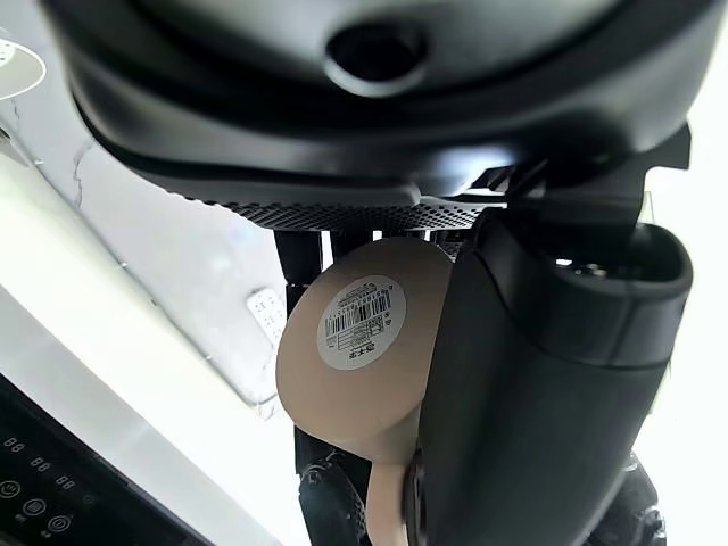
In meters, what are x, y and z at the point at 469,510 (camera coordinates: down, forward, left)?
(0.044, 0.068, -0.018)

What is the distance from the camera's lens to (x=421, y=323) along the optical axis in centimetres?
9.6

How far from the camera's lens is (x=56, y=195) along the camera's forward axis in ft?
1.87

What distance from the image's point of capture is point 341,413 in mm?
95

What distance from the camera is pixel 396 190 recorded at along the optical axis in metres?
0.06

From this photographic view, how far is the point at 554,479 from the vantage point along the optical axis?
60 millimetres

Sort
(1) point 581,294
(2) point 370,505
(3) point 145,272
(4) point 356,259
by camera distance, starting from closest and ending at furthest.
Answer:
(1) point 581,294, (2) point 370,505, (4) point 356,259, (3) point 145,272

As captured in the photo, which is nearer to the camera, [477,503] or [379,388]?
[477,503]

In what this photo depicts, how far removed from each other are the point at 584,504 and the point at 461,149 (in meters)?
0.07

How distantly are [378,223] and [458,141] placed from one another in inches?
1.92

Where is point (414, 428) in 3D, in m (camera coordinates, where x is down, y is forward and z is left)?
(0.036, 0.086, -0.009)

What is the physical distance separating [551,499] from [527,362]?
0.03 meters

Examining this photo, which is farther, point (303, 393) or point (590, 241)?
point (303, 393)

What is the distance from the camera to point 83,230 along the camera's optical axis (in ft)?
1.88

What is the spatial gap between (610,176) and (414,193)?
0.03 metres

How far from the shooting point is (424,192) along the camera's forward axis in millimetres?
65

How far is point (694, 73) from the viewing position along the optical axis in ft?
0.15

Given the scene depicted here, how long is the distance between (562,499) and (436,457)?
24 mm

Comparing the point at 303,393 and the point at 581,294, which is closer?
the point at 581,294

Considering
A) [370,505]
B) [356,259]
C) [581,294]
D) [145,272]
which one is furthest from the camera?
[145,272]

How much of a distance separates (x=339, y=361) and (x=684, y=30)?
0.315ft

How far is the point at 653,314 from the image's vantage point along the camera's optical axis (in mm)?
49

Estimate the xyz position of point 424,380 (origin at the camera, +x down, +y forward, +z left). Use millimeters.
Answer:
(24, 88, -12)
